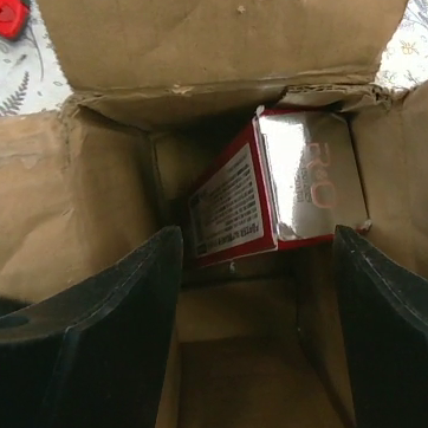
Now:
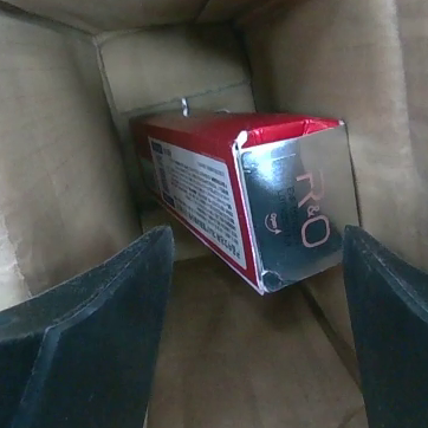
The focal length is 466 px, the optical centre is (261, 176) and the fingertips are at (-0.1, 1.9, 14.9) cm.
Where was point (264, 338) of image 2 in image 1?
[280, 417]
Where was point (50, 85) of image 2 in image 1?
[124, 177]
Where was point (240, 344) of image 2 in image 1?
[258, 422]
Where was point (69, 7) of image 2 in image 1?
[147, 118]
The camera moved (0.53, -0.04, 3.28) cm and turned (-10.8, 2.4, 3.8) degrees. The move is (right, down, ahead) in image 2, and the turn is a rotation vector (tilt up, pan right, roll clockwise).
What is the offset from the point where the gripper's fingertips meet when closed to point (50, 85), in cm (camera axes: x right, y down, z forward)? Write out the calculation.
In image 1: (124, 177)
Lens distortion: small
Corrected for the turn = (124, 177) rotated by (10.8, -2.4, -3.8) degrees = (98, 98)
Parallax in x = 98 − 50 = 48 px
Pixels from centre = 98 − 261 = -163 px
Depth = (focal length × move right − pixels from centre × move ahead) / parallax = (466 × 0.53 − (-163) × 3.28) / 48 = (246.98 − (-534.64)) / 48 = 781.62 / 48 = 16.3 cm
Right of the camera = (x − centre x) × depth / focal length = (50 − 261) × 16.3 / 466 = -7.4 cm
Down from the camera = (y − centre y) × depth / focal length = (85 − 176) × 16.3 / 466 = -3.2 cm
Offset = (right, down, depth) − fingertips = (-7.4, -3.2, 16.3) − (-0.1, 1.9, 14.9) = (-7.3, -5.1, 1.4) cm
Between the fingers? no
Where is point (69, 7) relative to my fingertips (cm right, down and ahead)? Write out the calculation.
In image 1: (147, 118)
Lens distortion: small
Corrected for the turn = (147, 118) rotated by (10.8, -2.4, -3.8) degrees = (114, 33)
Parallax in x = 114 − 69 = 45 px
Pixels from centre = 114 − 261 = -147 px
Depth = (focal length × move right − pixels from centre × move ahead) / parallax = (466 × 0.53 − (-147) × 3.28) / 45 = (246.98 − (-482.16)) / 45 = 729.14 / 45 = 16.2 cm
Right of the camera = (x − centre x) × depth / focal length = (69 − 261) × 16.2 / 466 = -6.7 cm
Down from the camera = (y − centre y) × depth / focal length = (7 − 176) × 16.2 / 466 = -5.9 cm
Offset = (right, down, depth) − fingertips = (-6.7, -5.9, 16.2) − (-0.1, 1.9, 14.9) = (-6.6, -7.8, 1.3) cm
Between the fingers? no
